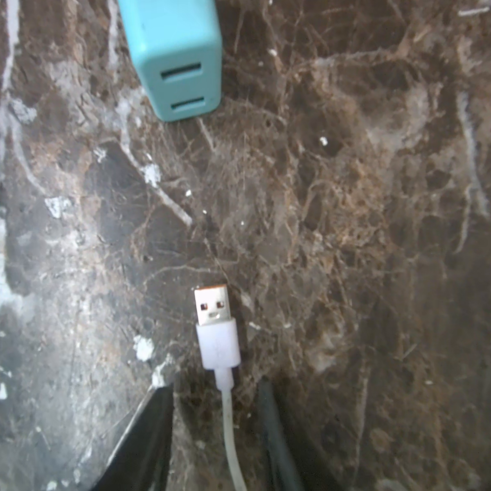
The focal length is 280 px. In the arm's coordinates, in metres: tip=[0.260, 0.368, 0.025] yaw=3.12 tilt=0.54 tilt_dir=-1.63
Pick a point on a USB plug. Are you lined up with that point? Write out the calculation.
USB plug: at (215, 324)
Spot straight below the gripper: (216, 390)
Error right in the picture ≈ -0.001 m
Error up in the picture ≈ 0.023 m
Picture right, in the arm's axes = (cos(yaw), sin(yaw)) = (cos(3.12), sin(3.12)) = (-1.000, 0.022)
Picture up, in the arm's axes = (-sin(yaw), cos(yaw)) = (-0.022, -1.000)
Move = error right × picture right + error up × picture up = -0.001 × (-1.000, 0.022) + 0.023 × (-0.022, -1.000) = (0.000, -0.023) m
Target = tip + move = (0.260, 0.368) + (0.000, -0.023) = (0.260, 0.345) m
Distance to move = √(0.000² + (-0.023)²) = 0.023 m
Lined up (within 0.02 m)? 0.023 ≥ 0.02, so no
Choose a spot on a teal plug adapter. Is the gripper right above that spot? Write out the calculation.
Teal plug adapter: at (176, 56)
Spot straight below the gripper: (216, 390)
Error right in the picture ≈ -0.013 m
Error up in the picture ≈ 0.098 m
Picture right, in the arm's axes = (cos(yaw), sin(yaw)) = (cos(3.12), sin(3.12)) = (-1.000, 0.022)
Picture up, in the arm's axes = (-sin(yaw), cos(yaw)) = (-0.022, -1.000)
Move = error right × picture right + error up × picture up = -0.013 × (-1.000, 0.022) + 0.098 × (-0.022, -1.000) = (0.011, -0.098) m
Target = tip + move = (0.260, 0.368) + (0.011, -0.098) = (0.271, 0.270) m
Distance to move = √(0.011² + (-0.098)²) = 0.099 m
Lined up (within 0.02 m)? 0.099 ≥ 0.02, so no
